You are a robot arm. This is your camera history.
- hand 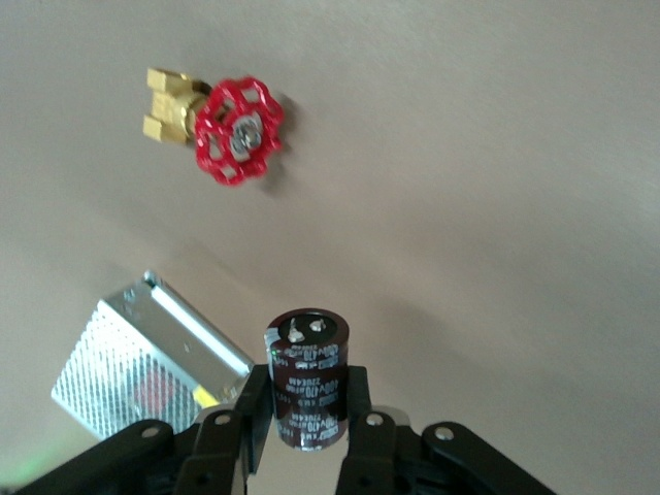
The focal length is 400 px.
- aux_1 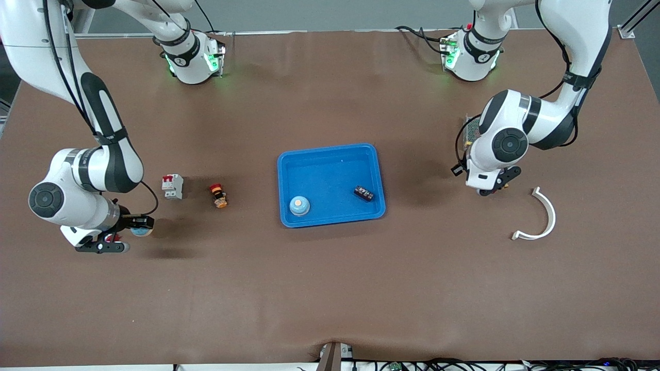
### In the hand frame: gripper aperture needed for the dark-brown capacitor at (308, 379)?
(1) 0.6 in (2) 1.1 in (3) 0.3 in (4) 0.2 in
2

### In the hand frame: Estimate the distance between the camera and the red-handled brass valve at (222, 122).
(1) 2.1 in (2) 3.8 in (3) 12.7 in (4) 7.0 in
4

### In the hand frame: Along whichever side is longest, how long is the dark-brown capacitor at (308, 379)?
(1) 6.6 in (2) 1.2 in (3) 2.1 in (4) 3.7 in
3

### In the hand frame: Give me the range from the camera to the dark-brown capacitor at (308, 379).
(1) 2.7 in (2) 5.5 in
2

